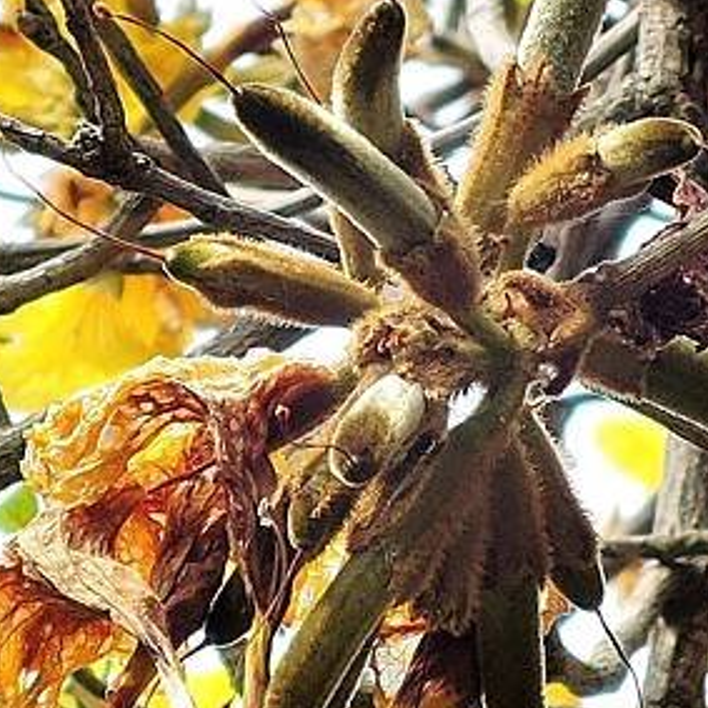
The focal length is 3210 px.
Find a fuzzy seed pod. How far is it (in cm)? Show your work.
Pixel: (366, 193)
Edges: (241, 88), (476, 293)
Size in pixels = sqrt((476 - 241)^2 + (293 - 88)^2) = 312 px
True size: about 4.2 cm
Depth = focal length * true size / size in pixels = 3210 * 4.2 / 312 = 43.2 cm
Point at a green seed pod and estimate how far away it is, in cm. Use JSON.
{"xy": [514, 684], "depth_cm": 46.1}
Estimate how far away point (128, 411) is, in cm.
46.7
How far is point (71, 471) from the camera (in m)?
0.47
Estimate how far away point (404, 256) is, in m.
0.43
